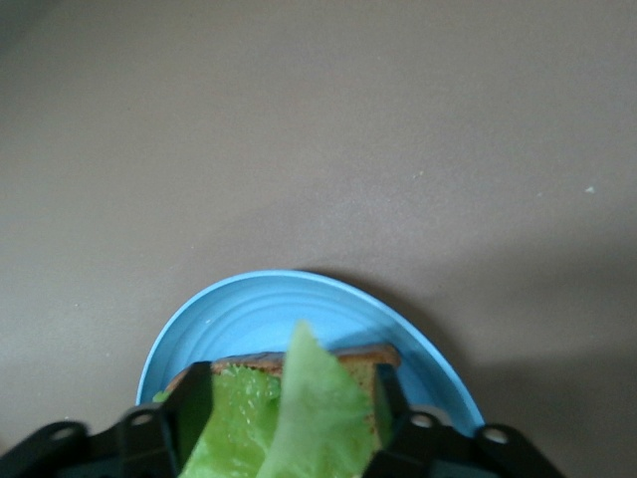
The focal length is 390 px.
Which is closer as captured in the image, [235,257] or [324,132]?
[324,132]

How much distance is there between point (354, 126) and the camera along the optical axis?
0.662ft

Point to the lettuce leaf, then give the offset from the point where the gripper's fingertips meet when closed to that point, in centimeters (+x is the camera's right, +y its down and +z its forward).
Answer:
[299,417], offset (0.2, 0.9, -1.5)

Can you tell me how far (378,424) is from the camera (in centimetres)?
14.0

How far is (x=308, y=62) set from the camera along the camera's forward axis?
21.2cm

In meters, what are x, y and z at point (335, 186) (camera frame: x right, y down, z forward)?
(0.008, -0.029, 0.206)

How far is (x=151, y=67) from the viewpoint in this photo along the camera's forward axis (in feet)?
0.846

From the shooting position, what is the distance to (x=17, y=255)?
0.318 meters

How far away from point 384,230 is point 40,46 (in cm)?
31.6

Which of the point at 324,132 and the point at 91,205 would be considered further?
the point at 91,205

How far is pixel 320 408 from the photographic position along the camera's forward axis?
5.81 inches

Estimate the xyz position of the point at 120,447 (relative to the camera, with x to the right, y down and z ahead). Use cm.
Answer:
(-5.3, 5.4, 10.0)

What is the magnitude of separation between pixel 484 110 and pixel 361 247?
87mm

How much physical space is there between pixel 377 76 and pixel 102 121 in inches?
8.05

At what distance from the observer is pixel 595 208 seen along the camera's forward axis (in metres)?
0.161

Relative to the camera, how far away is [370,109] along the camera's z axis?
0.198m

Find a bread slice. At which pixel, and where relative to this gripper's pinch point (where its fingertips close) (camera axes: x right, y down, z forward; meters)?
(347, 356), offset (0.023, -0.006, 0.017)

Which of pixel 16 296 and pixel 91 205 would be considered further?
pixel 16 296

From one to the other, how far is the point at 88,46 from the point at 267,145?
0.583ft
